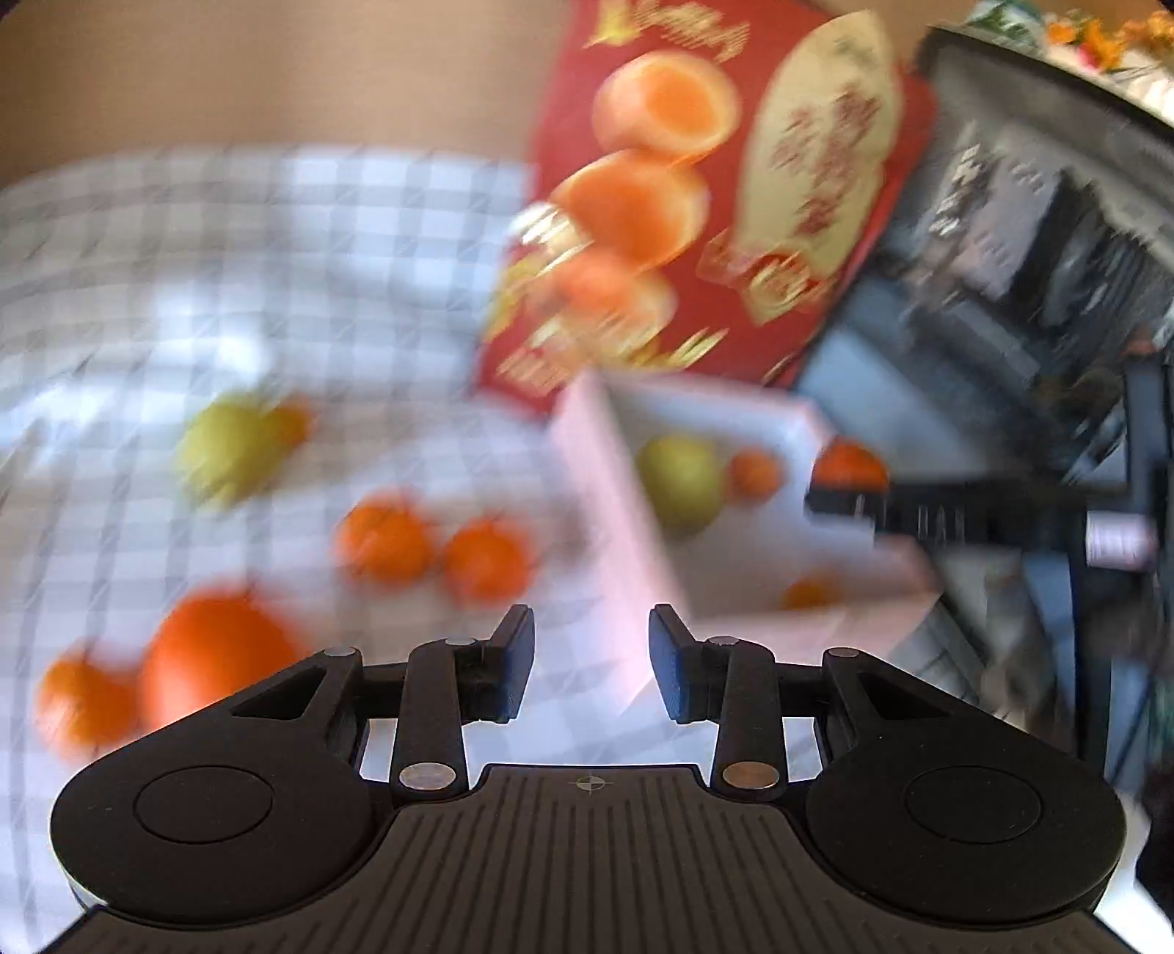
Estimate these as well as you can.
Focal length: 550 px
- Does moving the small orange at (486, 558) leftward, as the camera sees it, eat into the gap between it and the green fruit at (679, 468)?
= no
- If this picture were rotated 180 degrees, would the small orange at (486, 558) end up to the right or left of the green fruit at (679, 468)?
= right
